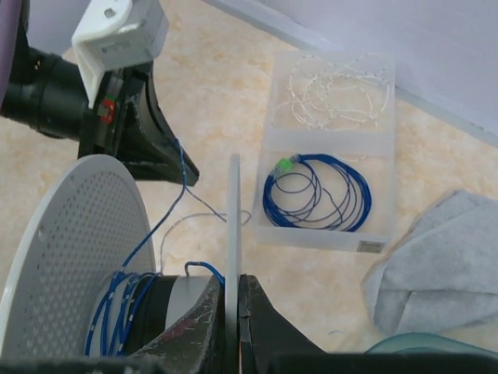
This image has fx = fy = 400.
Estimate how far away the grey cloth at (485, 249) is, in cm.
47.5
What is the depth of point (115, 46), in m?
0.244
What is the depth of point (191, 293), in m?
0.179
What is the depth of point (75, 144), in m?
0.654
